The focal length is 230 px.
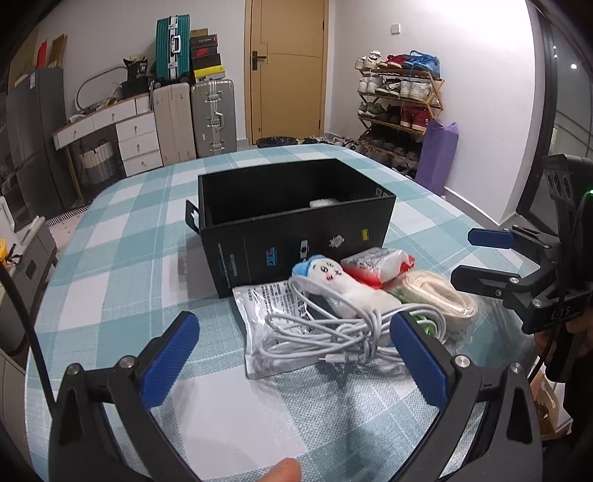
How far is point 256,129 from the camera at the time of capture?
2189 mm

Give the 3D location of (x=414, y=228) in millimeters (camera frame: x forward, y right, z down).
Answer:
(293, 170, -25)

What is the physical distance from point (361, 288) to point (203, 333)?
0.425ft

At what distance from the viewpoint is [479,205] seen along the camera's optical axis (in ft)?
3.701

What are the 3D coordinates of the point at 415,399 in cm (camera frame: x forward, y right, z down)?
(11.9, 8.6, 11.0)

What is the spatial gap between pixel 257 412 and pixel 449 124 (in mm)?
1763

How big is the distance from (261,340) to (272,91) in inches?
98.43

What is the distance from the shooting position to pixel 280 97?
205.9 centimetres

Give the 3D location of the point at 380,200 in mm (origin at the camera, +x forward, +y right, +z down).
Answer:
(195, 77, -42)

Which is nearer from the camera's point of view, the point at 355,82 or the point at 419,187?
the point at 419,187

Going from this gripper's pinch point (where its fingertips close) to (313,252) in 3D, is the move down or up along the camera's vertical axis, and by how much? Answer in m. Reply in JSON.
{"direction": "up", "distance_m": 0.030}

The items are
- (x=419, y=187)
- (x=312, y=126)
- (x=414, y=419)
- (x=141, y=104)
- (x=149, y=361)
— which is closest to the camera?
(x=149, y=361)

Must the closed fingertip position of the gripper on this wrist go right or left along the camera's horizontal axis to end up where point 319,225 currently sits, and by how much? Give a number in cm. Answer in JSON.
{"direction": "right", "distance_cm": 2.0}

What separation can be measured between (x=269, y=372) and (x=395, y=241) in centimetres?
21.5

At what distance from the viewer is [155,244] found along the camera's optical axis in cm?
25.0

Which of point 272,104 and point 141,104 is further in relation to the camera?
point 272,104

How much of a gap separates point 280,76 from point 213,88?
0.913 meters

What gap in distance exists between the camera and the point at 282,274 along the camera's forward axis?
20.2 cm

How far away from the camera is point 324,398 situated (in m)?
0.128

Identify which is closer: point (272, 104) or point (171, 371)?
point (171, 371)

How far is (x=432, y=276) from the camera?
0.191 meters

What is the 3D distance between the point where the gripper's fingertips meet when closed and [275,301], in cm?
5.2

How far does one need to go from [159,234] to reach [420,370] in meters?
0.310

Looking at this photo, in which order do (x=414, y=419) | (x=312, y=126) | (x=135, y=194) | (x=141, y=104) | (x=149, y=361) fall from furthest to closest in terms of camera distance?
(x=312, y=126)
(x=141, y=104)
(x=135, y=194)
(x=414, y=419)
(x=149, y=361)

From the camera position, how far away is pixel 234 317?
0.586ft

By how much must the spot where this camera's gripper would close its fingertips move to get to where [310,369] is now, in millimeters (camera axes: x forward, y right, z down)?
(15, 11, 53)

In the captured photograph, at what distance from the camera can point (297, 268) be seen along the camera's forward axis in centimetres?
17.4
